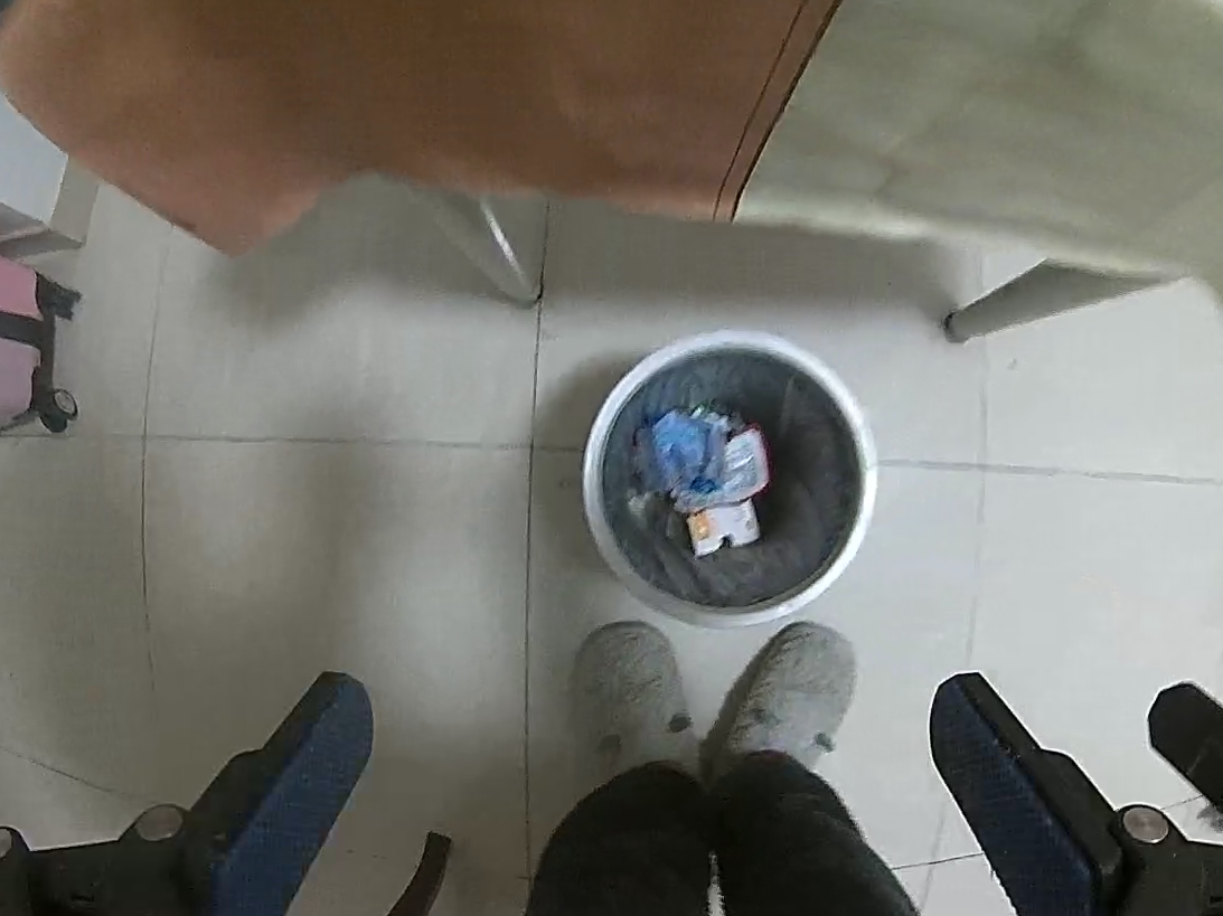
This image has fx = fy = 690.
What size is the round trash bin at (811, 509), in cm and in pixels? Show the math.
True size ≈ 24.2 cm
Edge pixels: (728, 331), (728, 625)
Size in the image = 625 - 331 = 294 px
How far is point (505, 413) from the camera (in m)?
0.81
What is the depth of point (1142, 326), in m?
0.84
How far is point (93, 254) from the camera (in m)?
0.78
